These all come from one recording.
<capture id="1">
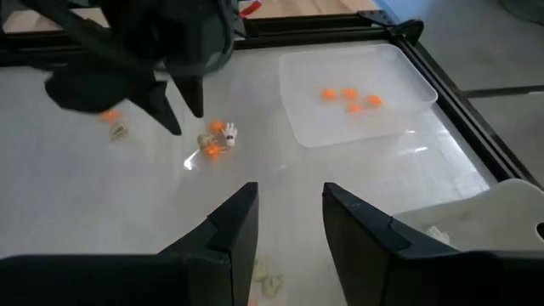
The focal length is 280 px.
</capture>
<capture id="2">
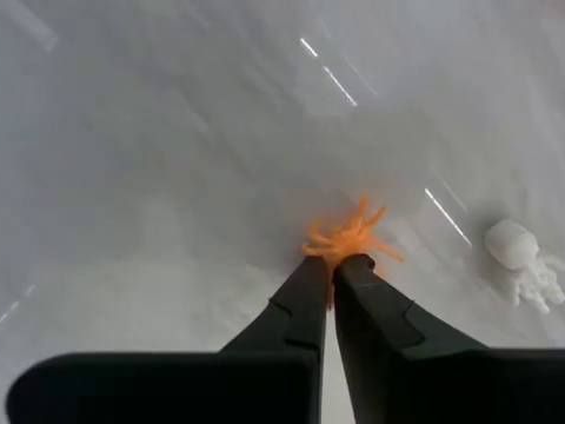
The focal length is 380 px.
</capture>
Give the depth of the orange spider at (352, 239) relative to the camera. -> 10.5 centimeters
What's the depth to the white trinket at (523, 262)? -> 11.1 centimeters
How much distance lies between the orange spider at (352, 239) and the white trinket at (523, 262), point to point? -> 5.4 centimeters
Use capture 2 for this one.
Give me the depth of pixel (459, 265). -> 11.6 centimeters
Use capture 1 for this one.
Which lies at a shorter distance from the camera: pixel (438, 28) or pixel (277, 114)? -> pixel (277, 114)
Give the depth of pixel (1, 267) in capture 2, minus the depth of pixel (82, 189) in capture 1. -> -22.1 centimeters
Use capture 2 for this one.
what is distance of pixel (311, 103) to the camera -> 9.2 centimeters
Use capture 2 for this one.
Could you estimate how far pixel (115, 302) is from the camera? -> 10.5 centimeters
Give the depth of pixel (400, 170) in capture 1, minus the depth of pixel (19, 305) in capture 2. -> 25.4 centimeters
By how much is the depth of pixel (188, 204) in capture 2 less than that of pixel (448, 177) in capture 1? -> 25.5 centimeters
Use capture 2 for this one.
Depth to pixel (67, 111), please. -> 8.6 centimeters
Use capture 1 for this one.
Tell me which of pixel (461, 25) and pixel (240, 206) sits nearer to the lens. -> pixel (240, 206)
